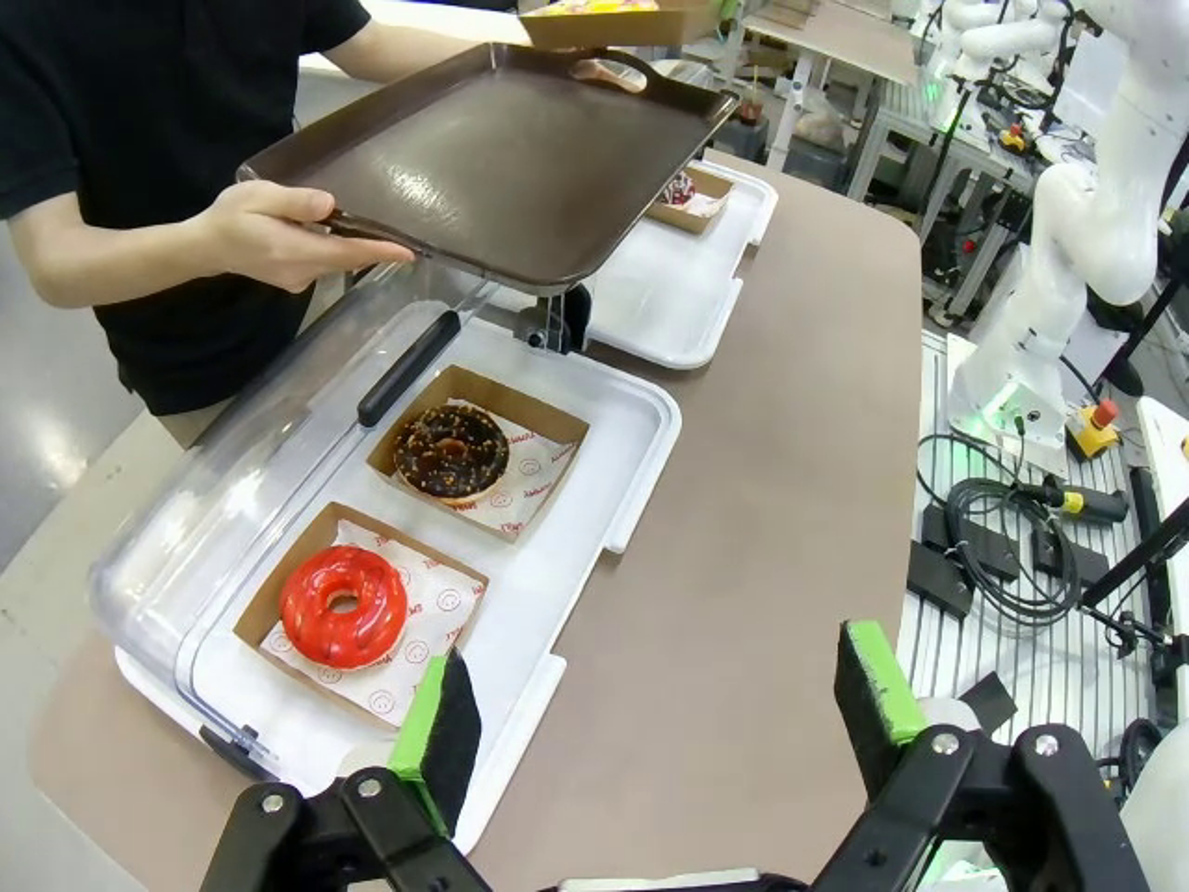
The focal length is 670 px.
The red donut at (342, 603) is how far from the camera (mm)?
446 mm
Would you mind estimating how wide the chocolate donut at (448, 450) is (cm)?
9.4 cm
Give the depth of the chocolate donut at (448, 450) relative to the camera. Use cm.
53.3 cm
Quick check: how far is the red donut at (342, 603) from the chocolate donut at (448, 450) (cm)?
15.1 cm
